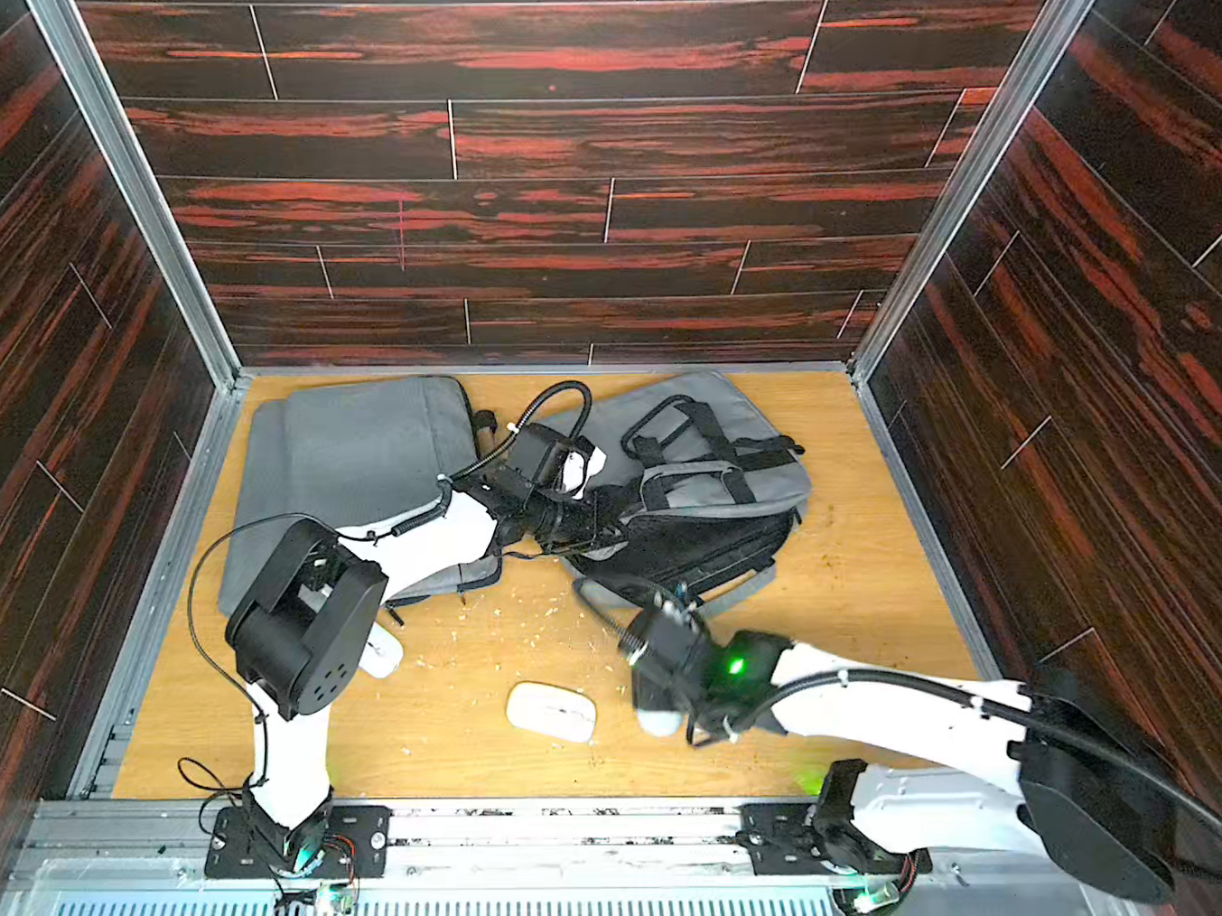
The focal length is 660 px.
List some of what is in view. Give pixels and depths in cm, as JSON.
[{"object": "front aluminium rail", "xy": [694, 845], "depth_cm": 76.3}]
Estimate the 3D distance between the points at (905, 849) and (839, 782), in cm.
7.5
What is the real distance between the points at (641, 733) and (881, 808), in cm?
28.2
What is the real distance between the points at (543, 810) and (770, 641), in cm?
36.9
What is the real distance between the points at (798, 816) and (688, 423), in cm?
54.5
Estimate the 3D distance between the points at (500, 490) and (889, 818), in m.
0.48
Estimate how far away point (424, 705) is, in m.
0.85
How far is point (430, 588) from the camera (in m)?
0.90
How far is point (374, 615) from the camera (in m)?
0.51
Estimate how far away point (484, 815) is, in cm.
77.4
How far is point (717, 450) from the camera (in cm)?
98.4
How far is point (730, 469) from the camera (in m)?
0.94
